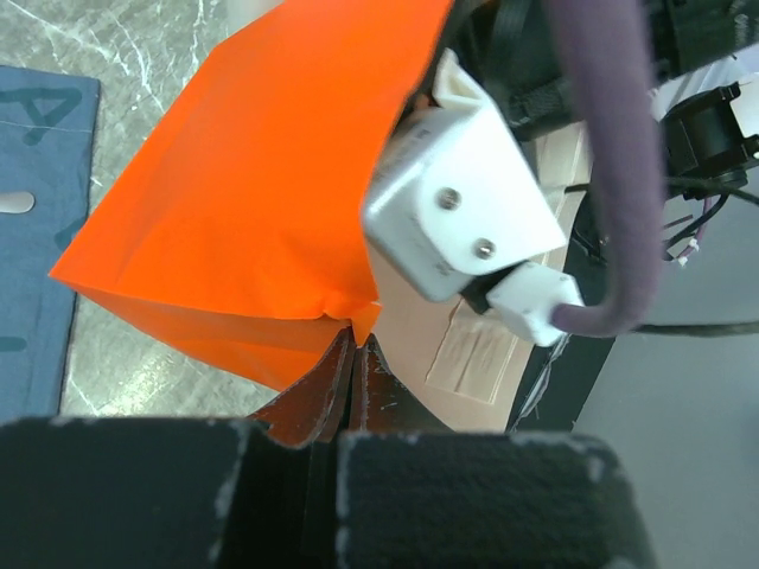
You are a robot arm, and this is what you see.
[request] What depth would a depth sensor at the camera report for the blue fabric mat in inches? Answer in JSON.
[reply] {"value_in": 14.4}
